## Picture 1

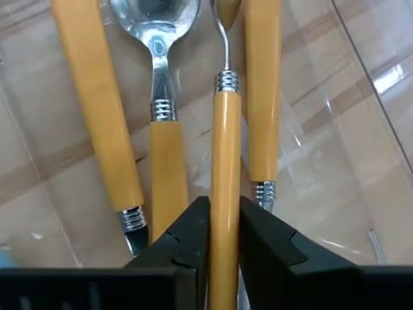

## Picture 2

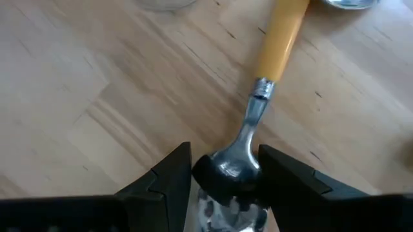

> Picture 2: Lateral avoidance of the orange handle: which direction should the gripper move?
Left.
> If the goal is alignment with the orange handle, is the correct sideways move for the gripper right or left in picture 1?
Left.
